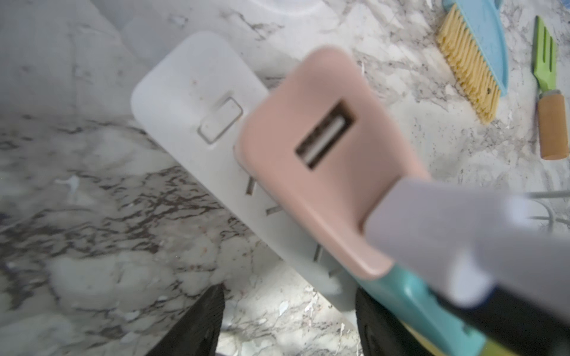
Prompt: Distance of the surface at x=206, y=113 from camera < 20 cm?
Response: yes

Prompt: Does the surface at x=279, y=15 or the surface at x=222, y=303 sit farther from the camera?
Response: surface at x=279, y=15

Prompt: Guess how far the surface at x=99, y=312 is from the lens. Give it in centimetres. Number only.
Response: 8.1

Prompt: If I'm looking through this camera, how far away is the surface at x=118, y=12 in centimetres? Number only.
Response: 8.3

